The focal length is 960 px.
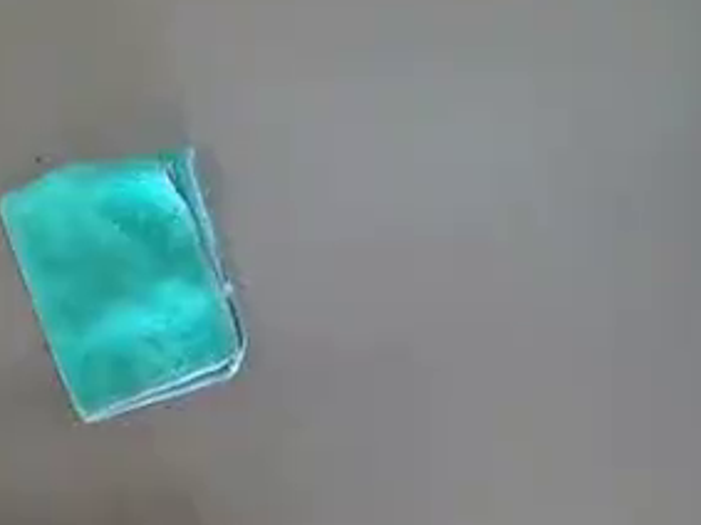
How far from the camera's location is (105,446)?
0.580m

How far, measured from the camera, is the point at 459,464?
1.965 ft

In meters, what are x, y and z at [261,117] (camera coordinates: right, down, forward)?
(-0.055, -0.086, 0.586)

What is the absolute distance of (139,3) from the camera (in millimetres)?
579

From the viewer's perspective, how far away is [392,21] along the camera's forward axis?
0.591 meters

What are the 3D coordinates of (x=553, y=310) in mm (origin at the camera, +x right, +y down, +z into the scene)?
(123, 31, 602)

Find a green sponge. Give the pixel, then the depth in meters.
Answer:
(120, 283), 0.566 meters

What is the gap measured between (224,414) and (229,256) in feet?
0.321

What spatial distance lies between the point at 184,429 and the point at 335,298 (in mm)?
124

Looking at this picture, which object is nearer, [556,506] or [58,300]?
[58,300]

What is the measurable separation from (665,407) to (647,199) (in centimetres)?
12.9

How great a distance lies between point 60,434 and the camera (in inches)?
22.75

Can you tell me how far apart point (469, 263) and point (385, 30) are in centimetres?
14.8

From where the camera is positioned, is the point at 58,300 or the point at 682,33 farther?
the point at 682,33

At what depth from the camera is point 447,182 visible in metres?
0.595

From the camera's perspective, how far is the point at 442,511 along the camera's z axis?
598 mm

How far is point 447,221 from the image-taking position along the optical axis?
596 mm
